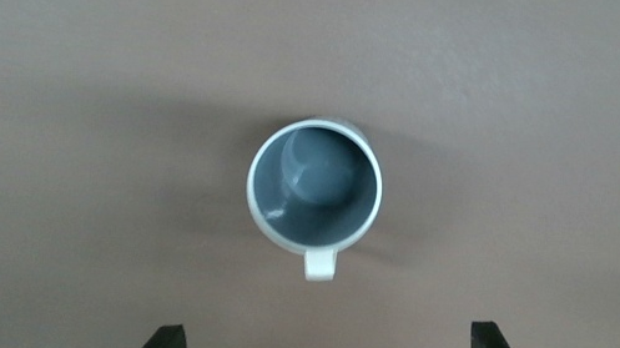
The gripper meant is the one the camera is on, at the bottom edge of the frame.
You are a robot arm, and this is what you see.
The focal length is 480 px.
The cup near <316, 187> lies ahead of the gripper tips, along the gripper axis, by 0.216 metres.
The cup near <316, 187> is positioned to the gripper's left.
